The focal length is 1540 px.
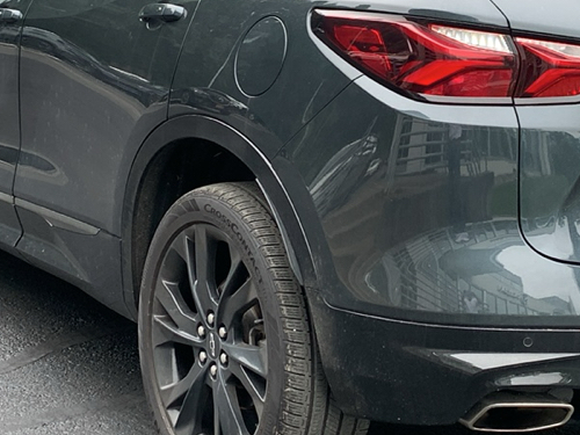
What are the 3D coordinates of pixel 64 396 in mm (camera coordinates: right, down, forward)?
(-680, 538, 4713)

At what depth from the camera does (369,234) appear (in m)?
3.36

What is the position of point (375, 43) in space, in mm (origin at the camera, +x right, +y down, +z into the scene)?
(187, -382, 3352)

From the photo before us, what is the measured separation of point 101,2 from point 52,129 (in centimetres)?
46

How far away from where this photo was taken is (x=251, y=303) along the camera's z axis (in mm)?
3759

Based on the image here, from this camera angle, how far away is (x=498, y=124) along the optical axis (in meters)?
3.22

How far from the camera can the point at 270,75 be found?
3595 mm

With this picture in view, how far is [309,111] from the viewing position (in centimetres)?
346

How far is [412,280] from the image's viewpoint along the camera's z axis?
331 cm

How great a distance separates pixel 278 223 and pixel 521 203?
633mm

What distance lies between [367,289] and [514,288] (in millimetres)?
338

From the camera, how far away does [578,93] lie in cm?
324

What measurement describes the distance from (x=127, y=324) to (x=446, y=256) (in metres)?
2.39

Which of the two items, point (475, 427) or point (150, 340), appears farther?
point (150, 340)

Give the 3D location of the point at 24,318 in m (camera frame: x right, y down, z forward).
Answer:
(-0.94, 0.36, 5.52)

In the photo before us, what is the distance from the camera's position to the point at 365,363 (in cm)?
342

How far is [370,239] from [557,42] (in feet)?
1.93

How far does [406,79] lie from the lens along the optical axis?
330 centimetres

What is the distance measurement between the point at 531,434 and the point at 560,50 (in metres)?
1.65
